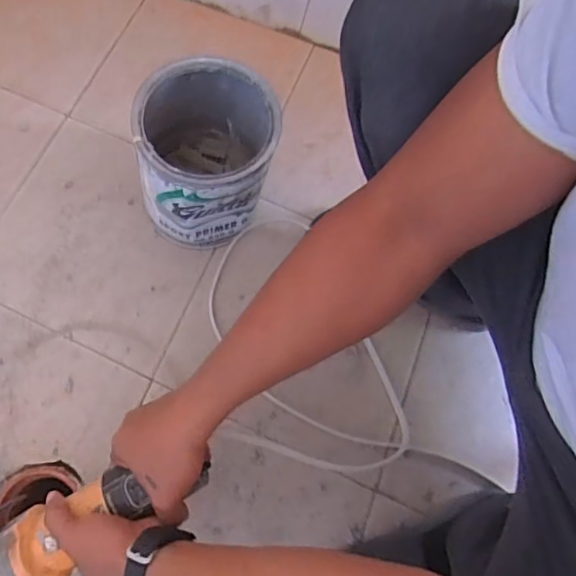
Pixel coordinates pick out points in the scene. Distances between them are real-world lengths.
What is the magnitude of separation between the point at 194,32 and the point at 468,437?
2.457 ft

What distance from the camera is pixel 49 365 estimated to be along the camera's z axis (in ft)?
2.178

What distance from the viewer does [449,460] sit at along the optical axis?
2.393 ft

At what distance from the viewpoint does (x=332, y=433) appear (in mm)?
708

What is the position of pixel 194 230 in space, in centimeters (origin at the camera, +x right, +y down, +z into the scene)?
(-12.7, -7.8, 68.7)

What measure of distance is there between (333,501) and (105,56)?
2.446 ft

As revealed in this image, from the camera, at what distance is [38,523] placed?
506 millimetres

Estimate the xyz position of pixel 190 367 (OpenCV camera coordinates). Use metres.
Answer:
(-0.133, 0.102, 0.696)

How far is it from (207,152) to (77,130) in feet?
0.719

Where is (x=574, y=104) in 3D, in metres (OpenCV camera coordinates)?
(0.136, -0.093, 0.284)

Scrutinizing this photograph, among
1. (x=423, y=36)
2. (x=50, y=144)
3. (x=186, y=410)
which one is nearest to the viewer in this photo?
(x=423, y=36)

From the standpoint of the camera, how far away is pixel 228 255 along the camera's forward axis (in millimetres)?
730

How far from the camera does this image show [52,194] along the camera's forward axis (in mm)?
738

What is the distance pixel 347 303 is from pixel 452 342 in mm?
410

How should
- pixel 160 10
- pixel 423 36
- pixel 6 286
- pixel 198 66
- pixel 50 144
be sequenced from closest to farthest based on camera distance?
pixel 423 36 → pixel 198 66 → pixel 6 286 → pixel 50 144 → pixel 160 10

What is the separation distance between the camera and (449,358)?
78.4cm

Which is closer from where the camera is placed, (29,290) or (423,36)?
(423,36)

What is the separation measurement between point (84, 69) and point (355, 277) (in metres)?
0.670

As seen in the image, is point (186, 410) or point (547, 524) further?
point (186, 410)

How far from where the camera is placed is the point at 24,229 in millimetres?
721

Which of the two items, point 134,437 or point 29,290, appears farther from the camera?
point 29,290

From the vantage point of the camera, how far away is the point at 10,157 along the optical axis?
74.7 cm

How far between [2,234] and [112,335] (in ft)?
0.759
